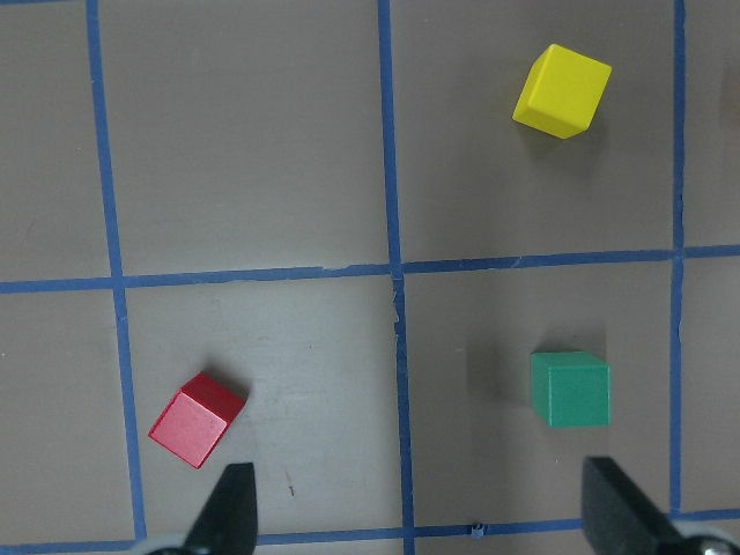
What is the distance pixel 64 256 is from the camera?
45.6cm

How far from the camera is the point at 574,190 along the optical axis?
1.483 ft

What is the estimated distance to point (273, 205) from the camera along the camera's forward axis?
17.80 inches

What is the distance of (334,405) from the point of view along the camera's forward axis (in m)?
0.47

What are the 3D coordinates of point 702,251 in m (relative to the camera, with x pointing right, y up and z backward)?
(0.281, 0.024, -0.457)

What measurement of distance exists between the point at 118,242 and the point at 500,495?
39.8 centimetres

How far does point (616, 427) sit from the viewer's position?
0.47m

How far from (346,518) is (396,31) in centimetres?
42.1

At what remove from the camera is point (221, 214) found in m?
0.45

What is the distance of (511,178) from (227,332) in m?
0.28

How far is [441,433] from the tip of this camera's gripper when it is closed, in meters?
0.32

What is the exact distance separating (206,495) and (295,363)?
145mm

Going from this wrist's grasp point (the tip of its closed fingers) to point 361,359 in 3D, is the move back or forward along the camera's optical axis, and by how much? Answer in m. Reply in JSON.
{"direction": "forward", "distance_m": 0.305}

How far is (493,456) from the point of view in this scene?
18.65 inches

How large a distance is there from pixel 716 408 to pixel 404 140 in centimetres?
36.0

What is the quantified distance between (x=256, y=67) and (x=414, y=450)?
1.157 ft

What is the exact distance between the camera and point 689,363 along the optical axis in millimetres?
466

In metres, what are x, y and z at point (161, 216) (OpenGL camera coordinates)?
(-0.179, 0.053, -0.453)

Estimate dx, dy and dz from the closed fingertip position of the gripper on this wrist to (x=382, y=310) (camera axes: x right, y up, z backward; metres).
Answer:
(-0.005, 0.031, -0.301)

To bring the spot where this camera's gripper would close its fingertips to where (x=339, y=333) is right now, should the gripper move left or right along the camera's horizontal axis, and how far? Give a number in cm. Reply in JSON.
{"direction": "left", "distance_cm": 4.2}

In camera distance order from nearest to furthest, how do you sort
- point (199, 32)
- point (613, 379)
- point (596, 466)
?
point (596, 466), point (199, 32), point (613, 379)

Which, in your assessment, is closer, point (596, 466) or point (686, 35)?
point (596, 466)

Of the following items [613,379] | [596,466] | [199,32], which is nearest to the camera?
[596,466]

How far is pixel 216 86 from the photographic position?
0.44 m

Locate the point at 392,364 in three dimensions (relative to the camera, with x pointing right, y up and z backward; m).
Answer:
(0.017, -0.074, -0.466)

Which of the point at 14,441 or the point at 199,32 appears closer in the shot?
the point at 199,32
